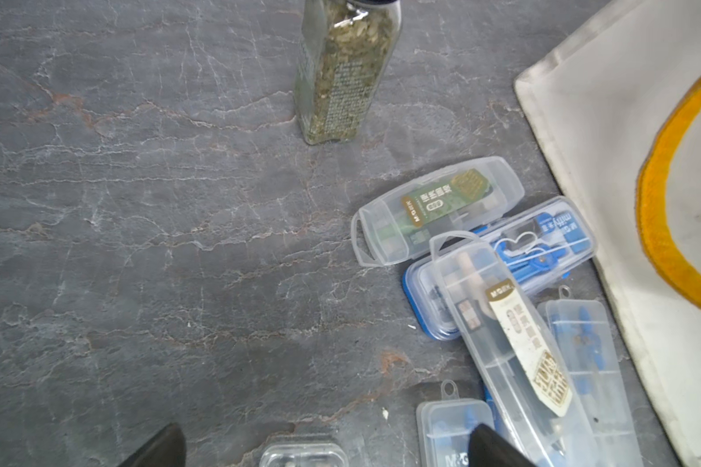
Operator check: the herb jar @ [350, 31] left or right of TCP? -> right
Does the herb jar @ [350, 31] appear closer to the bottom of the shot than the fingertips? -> no
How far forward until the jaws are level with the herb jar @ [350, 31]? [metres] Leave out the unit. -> 0.109
